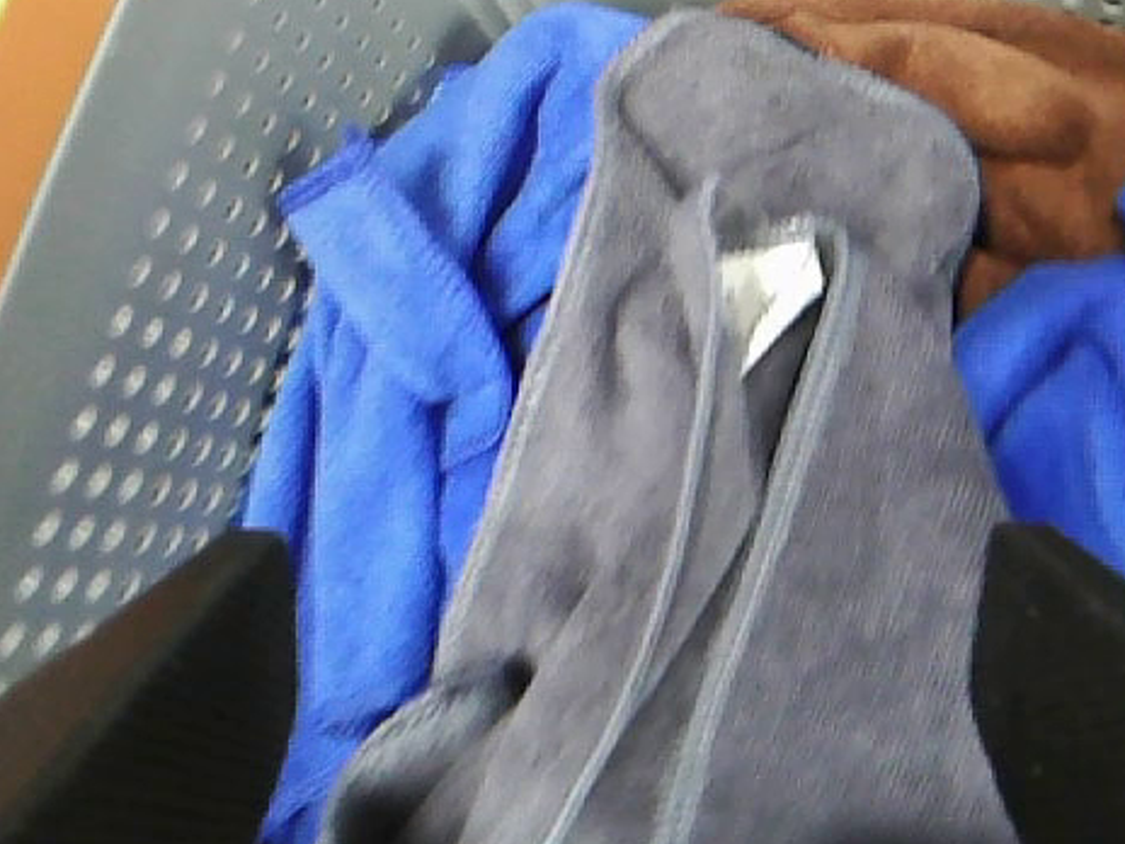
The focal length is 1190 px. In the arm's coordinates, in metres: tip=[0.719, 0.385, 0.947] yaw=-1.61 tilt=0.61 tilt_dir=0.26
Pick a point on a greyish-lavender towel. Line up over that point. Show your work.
Greyish-lavender towel: pixel (735, 571)
Where the gripper would land: (731, 591)
Error right in the picture ≈ 0.001 m
Error up in the picture ≈ 0.004 m
Picture right, in the arm's axes = (cos(yaw), sin(yaw)) = (cos(-1.61), sin(-1.61)) = (-0.039, -0.999)
Picture up, in the arm's axes = (-sin(yaw), cos(yaw)) = (0.999, -0.039)
Move = error right × picture right + error up × picture up = 0.001 × (-0.039, -0.999) + 0.004 × (0.999, -0.039) = (0.004, -0.001) m
Target = tip + move = (0.719, 0.385) + (0.004, -0.001) = (0.723, 0.384) m
Distance to move = √(0.004² + (-0.001)²) = 0.004 m
Lined up to begin with (within 0.02 m)? 0.004 < 0.02, so yes
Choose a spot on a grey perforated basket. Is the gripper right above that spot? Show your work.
Grey perforated basket: pixel (226, 229)
Where the gripper would land: (731, 591)
Error right in the picture ≈ -0.109 m
Error up in the picture ≈ 0.074 m
Picture right, in the arm's axes = (cos(yaw), sin(yaw)) = (cos(-1.61), sin(-1.61)) = (-0.039, -0.999)
Picture up, in the arm's axes = (-sin(yaw), cos(yaw)) = (0.999, -0.039)
Move = error right × picture right + error up × picture up = -0.109 × (-0.039, -0.999) + 0.074 × (0.999, -0.039) = (0.078, 0.106) m
Target = tip + move = (0.719, 0.385) + (0.078, 0.106) = (0.797, 0.491) m
Distance to move = √(0.078² + 0.106²) = 0.132 m
Lined up (within 0.02 m)? 0.132 ≥ 0.02, so no
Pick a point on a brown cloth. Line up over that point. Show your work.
Brown cloth: pixel (1026, 110)
Where the gripper would land: (731, 591)
Error right in the picture ≈ 0.067 m
Error up in the picture ≈ 0.118 m
Picture right, in the arm's axes = (cos(yaw), sin(yaw)) = (cos(-1.61), sin(-1.61)) = (-0.039, -0.999)
Picture up, in the arm's axes = (-sin(yaw), cos(yaw)) = (0.999, -0.039)
Move = error right × picture right + error up × picture up = 0.067 × (-0.039, -0.999) + 0.118 × (0.999, -0.039) = (0.115, -0.072) m
Target = tip + move = (0.719, 0.385) + (0.115, -0.072) = (0.834, 0.313) m
Distance to move = √(0.115² + (-0.072)²) = 0.136 m
Lined up to begin with (within 0.02 m)? 0.136 ≥ 0.02, so no
